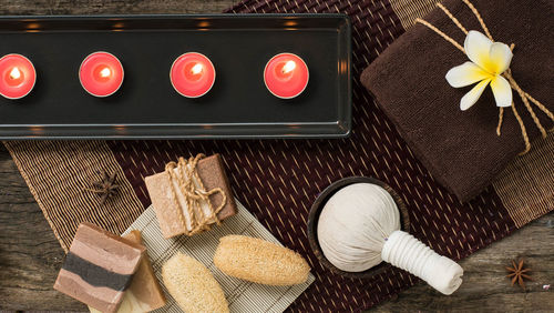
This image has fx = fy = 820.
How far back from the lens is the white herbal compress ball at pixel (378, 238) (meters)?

~0.667 m

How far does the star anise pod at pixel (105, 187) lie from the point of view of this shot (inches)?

~29.3 in

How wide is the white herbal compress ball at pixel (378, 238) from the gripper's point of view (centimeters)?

~6.2 cm

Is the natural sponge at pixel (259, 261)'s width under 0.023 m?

No

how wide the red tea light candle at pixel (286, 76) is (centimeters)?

~3.9 cm

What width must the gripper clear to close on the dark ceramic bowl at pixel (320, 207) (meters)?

~0.085 m

